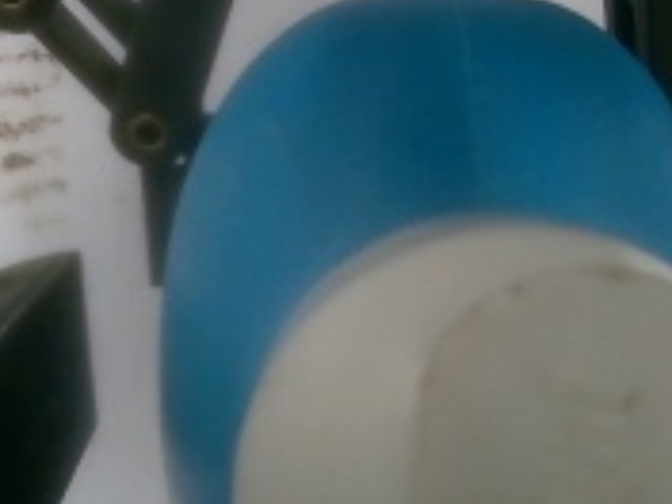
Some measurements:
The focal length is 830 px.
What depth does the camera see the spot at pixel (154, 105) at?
Around 8.3 centimetres.
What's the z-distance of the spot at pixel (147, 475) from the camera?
The depth is 28.4 centimetres.
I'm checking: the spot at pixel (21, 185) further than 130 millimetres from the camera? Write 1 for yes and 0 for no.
1
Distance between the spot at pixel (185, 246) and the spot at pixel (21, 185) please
22.5 centimetres
